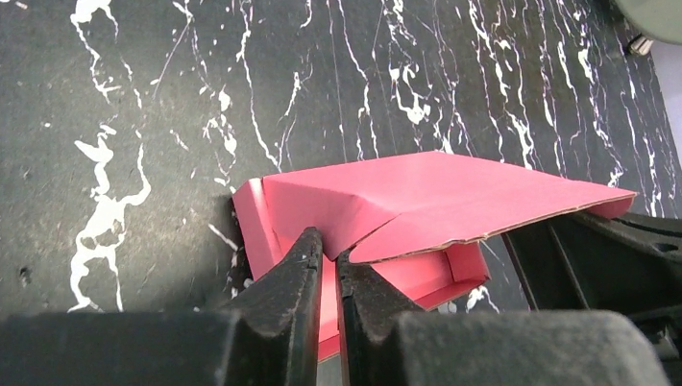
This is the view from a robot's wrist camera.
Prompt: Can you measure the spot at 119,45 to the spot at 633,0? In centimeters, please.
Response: 57.9 centimeters

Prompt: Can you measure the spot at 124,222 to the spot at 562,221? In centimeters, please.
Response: 19.5 centimeters

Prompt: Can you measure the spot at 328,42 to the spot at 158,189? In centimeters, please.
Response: 13.5 centimeters

